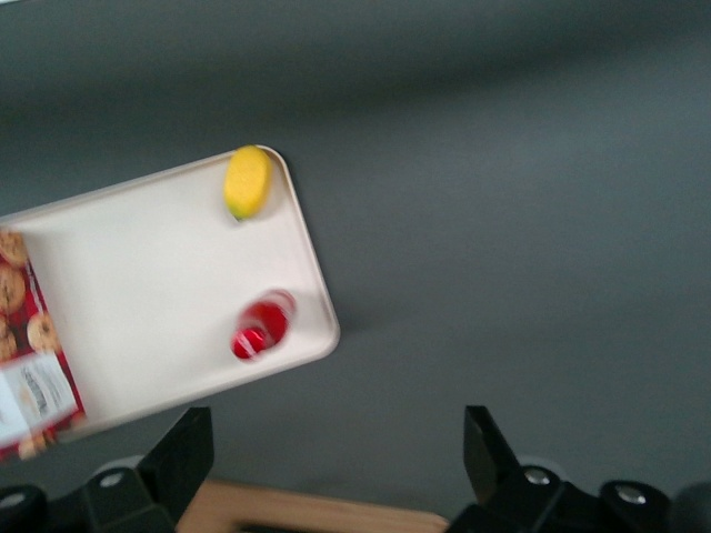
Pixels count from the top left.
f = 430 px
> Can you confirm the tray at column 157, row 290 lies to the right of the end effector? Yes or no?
no
